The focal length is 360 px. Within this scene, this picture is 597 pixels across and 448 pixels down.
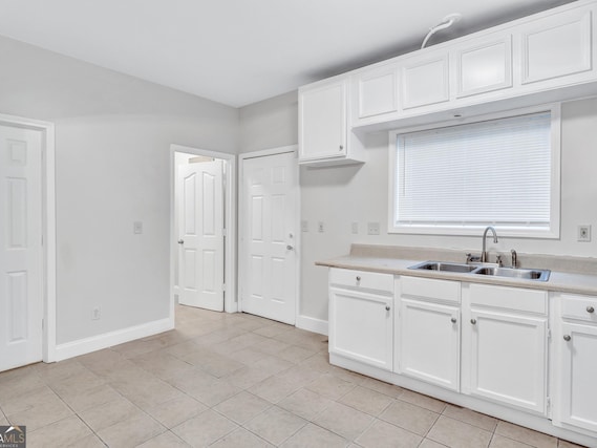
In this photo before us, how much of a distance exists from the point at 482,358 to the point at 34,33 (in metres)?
4.01

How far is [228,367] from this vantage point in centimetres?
303

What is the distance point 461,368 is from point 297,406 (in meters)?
1.11

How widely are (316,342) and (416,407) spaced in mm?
1339

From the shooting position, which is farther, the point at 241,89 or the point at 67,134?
the point at 241,89

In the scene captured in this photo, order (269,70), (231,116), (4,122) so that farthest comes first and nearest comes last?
1. (231,116)
2. (269,70)
3. (4,122)

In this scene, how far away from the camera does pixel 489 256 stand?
2.76 metres

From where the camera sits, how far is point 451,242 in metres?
2.98

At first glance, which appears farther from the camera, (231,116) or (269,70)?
(231,116)

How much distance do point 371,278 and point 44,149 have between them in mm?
2945

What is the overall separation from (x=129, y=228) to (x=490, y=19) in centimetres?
359

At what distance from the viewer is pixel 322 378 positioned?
9.34ft

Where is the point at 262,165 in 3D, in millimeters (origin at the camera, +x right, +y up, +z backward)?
(-436, 717, -4386)

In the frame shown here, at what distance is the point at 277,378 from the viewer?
2.84m

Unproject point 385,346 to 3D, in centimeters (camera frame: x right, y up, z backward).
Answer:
(65, -92, -271)

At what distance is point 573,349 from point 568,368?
0.11 metres

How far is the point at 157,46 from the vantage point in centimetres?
302

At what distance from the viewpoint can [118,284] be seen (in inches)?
139

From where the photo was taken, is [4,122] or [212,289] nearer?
[4,122]

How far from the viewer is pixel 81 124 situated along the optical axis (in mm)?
3242

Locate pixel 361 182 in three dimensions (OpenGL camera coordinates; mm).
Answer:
(613, 409, -3516)

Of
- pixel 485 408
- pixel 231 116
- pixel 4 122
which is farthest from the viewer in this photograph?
pixel 231 116

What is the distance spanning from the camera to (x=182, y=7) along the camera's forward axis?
246 cm
